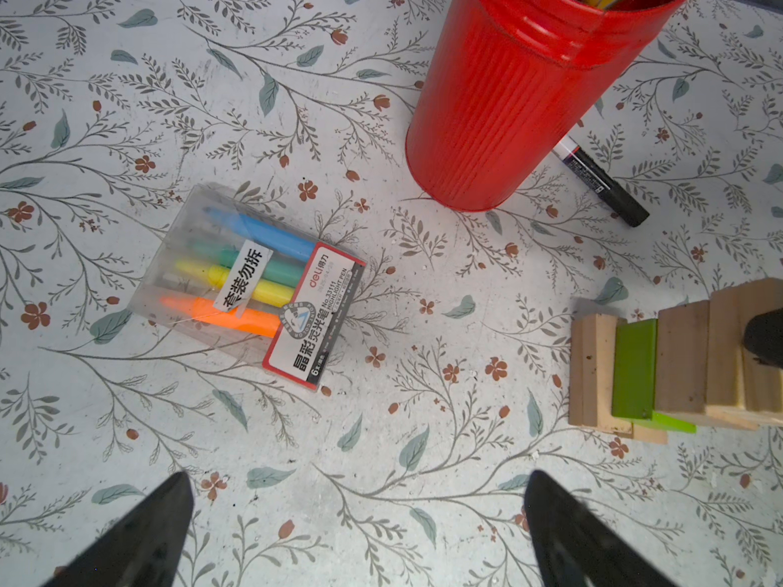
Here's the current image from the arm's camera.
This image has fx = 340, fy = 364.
Q1. How far away along the pointing direction is the lime green block located at <635, 354> from the gripper fingertips? Give it in inches. Round it.
A1. Close to 5 in.

Q2. The highlighter pack located at <245, 283> is on the left or the right of the end effector?
A2. Left.

Q3. On which side, left or right, of the fingers is the lime green block located at <635, 354>?
A3. Right for the lime green block located at <635, 354>.

Q4. Would the gripper still be short of the highlighter pack located at <245, 283> after advancing 10 in in the direction it points?
A4. no

